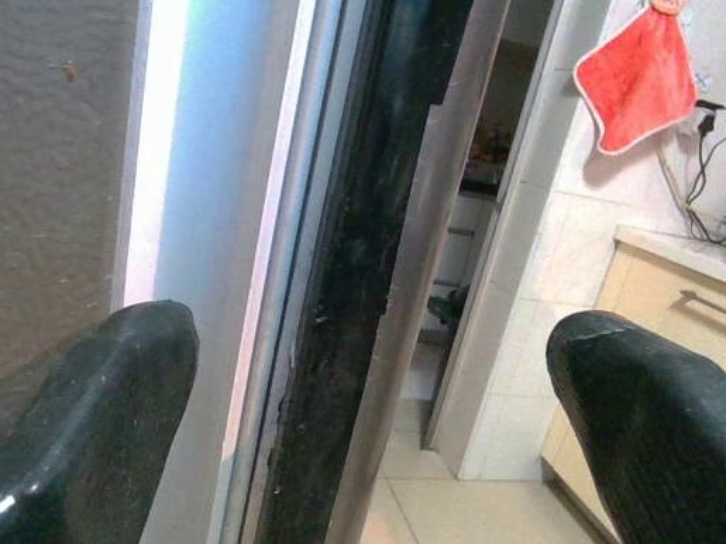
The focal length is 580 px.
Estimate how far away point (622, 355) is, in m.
0.081
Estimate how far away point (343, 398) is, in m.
0.120
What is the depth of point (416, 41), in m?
0.096
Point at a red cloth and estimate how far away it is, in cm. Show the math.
Location: (637, 78)
Opposite edges: (614, 35), (691, 112)
Size in pixels = √((691 − 614)² + (112 − 35)²) = 109 px
Real size ≈ 21.7 cm
Depth = focal length × real size / size in pixels = 580 × 21.7 / 109 = 115.5 cm
